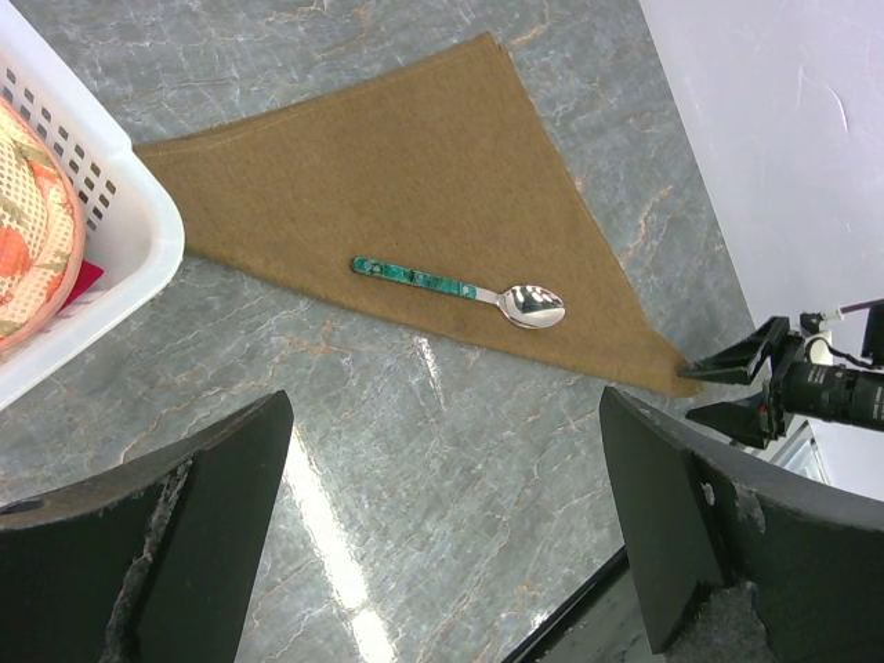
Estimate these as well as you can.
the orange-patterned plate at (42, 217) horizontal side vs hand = left
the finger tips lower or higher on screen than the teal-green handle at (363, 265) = lower
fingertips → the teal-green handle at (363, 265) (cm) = 29.7
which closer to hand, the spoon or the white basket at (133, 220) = white basket
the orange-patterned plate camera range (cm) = 26.1
